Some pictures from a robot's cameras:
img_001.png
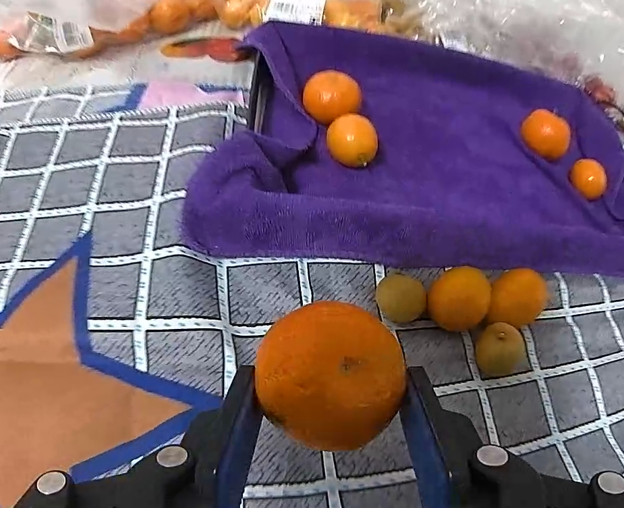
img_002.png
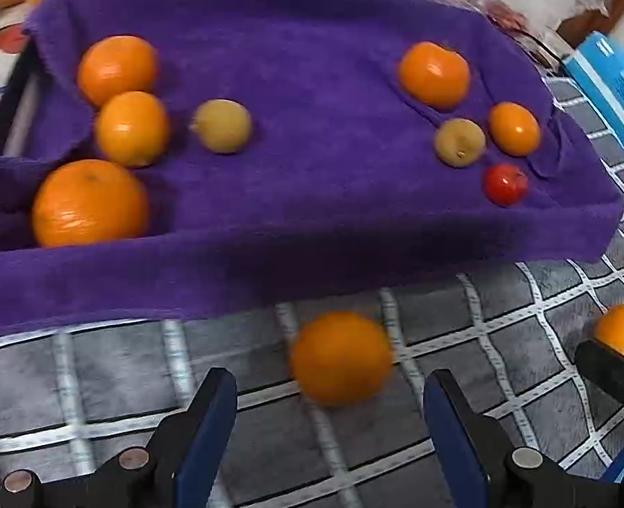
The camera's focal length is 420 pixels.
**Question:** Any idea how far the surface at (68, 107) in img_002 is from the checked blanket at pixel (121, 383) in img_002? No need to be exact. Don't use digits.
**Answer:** fourteen centimetres

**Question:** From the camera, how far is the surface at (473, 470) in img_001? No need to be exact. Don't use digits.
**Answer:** seven centimetres

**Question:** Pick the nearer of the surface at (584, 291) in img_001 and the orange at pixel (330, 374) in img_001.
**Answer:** the orange at pixel (330, 374) in img_001

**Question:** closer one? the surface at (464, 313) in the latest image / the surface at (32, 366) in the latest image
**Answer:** the surface at (32, 366) in the latest image

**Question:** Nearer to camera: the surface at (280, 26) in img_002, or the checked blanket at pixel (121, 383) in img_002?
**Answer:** the checked blanket at pixel (121, 383) in img_002

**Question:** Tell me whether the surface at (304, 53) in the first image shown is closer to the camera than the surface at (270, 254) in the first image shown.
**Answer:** no

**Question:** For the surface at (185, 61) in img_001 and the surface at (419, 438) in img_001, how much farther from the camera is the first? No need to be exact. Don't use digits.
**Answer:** twenty-two centimetres

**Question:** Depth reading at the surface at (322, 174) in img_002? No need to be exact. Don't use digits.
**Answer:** nineteen centimetres

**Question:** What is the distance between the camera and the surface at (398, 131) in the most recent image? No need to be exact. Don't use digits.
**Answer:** twenty-two centimetres

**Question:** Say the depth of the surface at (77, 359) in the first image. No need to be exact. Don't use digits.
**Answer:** seventeen centimetres

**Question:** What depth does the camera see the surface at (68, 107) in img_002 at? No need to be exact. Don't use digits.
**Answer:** seventeen centimetres

